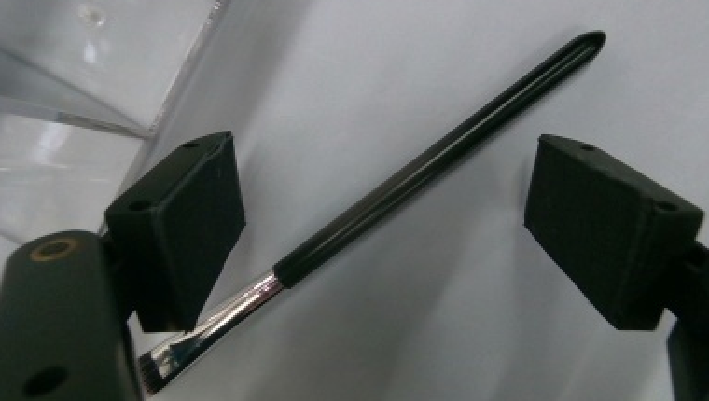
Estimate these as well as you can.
Q1. Distance of point (90, 306) relative to the black brush at (405, 183), in centimeters? Round it.
A1. About 7 cm apart.

Q2. Is point (211, 13) located more distant from the camera compared to point (202, 260)?
A2. yes

Q3. Okay, point (353, 247) versus point (90, 306): which one's closer to the camera?
A3. point (90, 306)

Q4. What's the straight distance from point (245, 23) over to point (211, 13), in centimeters? Round it.
A4. Close to 1 cm.

Q5. Give me the depth of the black brush at (405, 183). In centimeters, please. Round it.
A5. It's 10 cm away.

